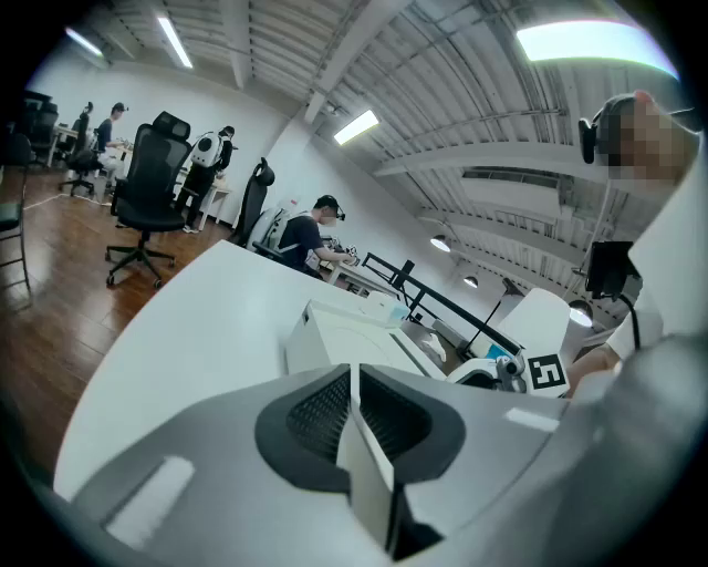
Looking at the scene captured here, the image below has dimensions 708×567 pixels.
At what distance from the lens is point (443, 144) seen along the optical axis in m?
1.876

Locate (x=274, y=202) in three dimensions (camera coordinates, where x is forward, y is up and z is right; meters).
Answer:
(2.816, 1.534, -1.505)

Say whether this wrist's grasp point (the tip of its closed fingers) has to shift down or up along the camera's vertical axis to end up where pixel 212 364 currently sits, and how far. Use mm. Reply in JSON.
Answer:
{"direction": "down", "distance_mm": 29}

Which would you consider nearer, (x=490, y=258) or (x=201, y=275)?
(x=201, y=275)

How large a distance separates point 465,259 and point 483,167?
3.142 m

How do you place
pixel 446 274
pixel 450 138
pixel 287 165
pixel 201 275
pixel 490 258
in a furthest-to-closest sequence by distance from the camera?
1. pixel 446 274
2. pixel 490 258
3. pixel 287 165
4. pixel 450 138
5. pixel 201 275

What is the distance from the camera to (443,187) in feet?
9.182

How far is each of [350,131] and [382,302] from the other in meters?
2.683

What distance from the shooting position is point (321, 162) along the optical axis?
9.570ft

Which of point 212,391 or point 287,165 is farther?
point 287,165

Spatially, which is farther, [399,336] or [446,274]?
[446,274]

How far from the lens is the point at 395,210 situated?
3785 millimetres

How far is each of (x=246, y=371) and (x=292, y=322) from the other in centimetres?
12.9

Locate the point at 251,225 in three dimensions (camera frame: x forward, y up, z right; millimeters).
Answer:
(1130, 442, -788)

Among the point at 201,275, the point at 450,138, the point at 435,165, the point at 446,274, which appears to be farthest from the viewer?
the point at 446,274

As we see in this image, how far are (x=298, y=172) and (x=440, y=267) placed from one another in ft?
14.643

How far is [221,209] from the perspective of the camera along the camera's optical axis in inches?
99.54

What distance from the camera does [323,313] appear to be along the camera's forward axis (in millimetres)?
194

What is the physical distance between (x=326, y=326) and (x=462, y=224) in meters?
3.934

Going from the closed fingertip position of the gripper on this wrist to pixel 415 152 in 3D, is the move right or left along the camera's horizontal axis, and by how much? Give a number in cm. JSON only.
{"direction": "right", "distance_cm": 104.3}

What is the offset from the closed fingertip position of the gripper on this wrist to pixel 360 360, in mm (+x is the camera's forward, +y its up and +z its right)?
(37, -19, -3)

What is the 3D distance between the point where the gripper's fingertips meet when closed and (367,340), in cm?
8.4

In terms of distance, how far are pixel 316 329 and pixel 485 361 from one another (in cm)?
27.1

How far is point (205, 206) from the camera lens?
1.896 metres

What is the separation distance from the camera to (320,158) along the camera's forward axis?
9.480 feet

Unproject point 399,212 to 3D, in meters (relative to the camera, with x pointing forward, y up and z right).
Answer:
(3.830, 1.734, 1.114)

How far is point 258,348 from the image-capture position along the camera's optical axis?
7.23 inches
